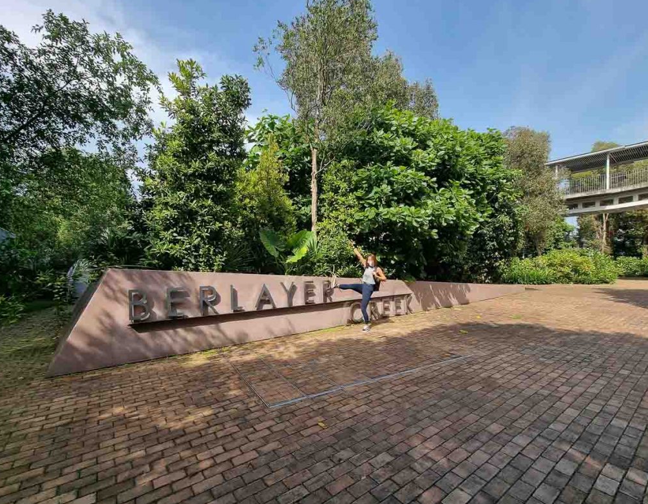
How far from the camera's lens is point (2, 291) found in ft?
22.7

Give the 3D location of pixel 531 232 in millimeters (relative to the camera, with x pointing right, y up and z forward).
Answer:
(14033, 1336, 21443)

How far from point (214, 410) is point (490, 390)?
11.0ft

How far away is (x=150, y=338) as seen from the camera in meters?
5.25

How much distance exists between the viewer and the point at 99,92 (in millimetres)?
8742

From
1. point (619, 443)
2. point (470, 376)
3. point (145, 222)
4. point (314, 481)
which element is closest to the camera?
point (314, 481)

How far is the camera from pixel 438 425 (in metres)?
3.18

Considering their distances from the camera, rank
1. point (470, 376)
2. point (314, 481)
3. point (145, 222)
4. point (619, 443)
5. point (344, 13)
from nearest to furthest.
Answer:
point (314, 481)
point (619, 443)
point (470, 376)
point (145, 222)
point (344, 13)

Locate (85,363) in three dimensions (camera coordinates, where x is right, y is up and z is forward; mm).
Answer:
(-3552, -1652, 4691)

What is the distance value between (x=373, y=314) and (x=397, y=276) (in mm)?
1732

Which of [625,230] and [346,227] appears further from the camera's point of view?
[625,230]

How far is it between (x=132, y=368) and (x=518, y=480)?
503cm

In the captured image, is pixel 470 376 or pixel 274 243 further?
pixel 274 243

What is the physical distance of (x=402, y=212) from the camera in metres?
8.02

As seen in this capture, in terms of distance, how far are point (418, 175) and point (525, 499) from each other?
7.17 meters

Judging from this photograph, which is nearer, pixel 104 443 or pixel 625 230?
pixel 104 443

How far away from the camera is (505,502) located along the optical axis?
2.21 metres

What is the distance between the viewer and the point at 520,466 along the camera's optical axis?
8.43ft

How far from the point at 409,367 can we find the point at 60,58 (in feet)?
35.6

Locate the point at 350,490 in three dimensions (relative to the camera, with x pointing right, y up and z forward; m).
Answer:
(0.19, -1.74, 2.31)

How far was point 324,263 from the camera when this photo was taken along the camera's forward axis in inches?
308

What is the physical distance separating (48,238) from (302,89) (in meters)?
17.9

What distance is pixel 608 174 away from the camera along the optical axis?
87.9 ft
